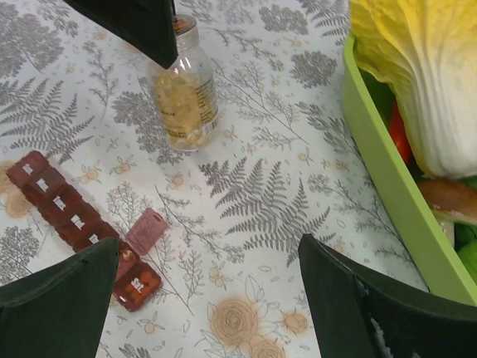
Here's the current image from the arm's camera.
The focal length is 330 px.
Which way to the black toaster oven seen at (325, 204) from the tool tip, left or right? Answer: Black toaster oven not found.
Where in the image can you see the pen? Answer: Not in this picture.
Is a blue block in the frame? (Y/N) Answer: N.
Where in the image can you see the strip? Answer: (77, 222)
